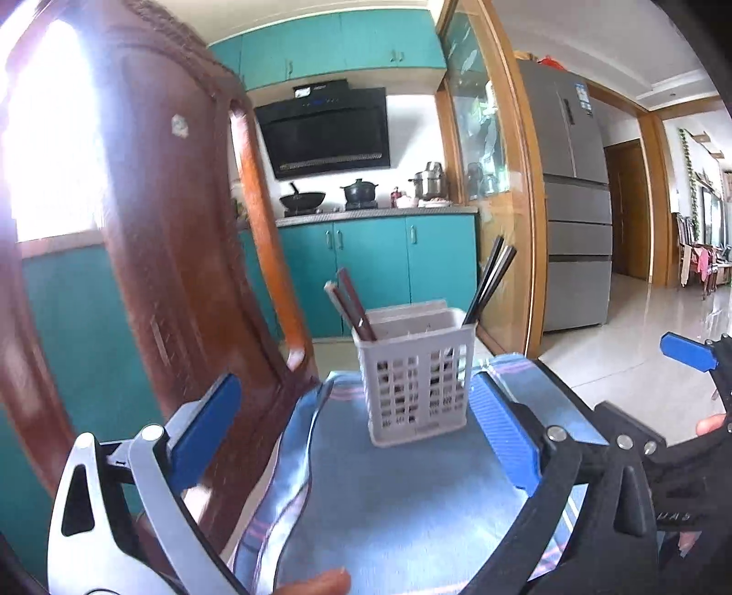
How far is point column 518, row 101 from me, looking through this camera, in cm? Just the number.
81.4
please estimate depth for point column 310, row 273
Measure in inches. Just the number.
67.8
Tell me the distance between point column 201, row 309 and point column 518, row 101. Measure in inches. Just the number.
51.2
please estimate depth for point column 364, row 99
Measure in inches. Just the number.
61.4
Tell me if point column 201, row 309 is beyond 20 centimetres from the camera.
yes
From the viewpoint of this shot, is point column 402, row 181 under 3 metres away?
yes
